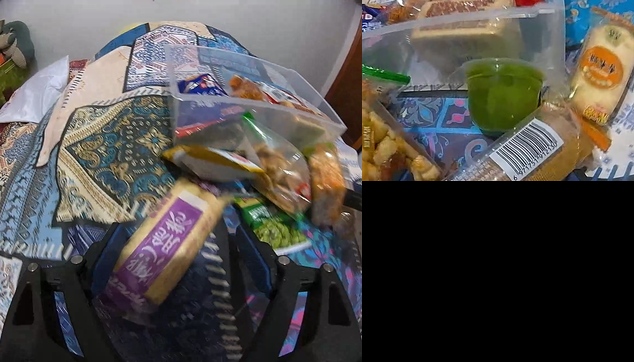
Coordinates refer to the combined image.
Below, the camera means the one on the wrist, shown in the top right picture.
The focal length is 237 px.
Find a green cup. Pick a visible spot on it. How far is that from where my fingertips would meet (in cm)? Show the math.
Where the fingertips would meet: at (490, 178), depth ≈ 12.9 cm
Green cup: at (503, 96), depth ≈ 13.7 cm
Ahead = object depth − fingertip depth = 13.7 − 12.9 = 0.8 cm
Right of the fingertips ≈ 0.7 cm
Down from the fingertips ≈ -4.6 cm
Straight-line distance = √(ahead² + right² + down²) = √(0.8² + 0.7² + (-4.6)²) = 4.7 cm
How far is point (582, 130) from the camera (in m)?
0.111
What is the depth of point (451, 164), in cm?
14.8
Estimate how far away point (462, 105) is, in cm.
17.5
